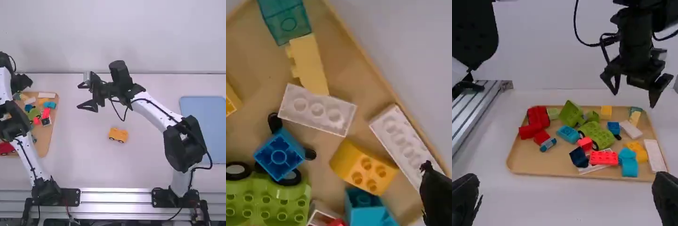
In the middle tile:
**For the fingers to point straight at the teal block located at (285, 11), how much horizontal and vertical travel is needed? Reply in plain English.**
Lining the jaws up with the teal block located at (285, 11) requires a translation of 1.0 inches left and 2.5 inches up.

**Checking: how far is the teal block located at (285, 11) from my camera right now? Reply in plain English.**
The range from the camera to the teal block located at (285, 11) is 6.4 inches.

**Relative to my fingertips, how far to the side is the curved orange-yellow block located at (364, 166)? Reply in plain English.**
The side offset from the fingertips to the curved orange-yellow block located at (364, 166) works out to 1.7 inches right.

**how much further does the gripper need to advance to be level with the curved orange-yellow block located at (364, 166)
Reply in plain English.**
The forward offset of the curved orange-yellow block located at (364, 166) from the gripper's fingertips along the approach axis is 3.3 inches.

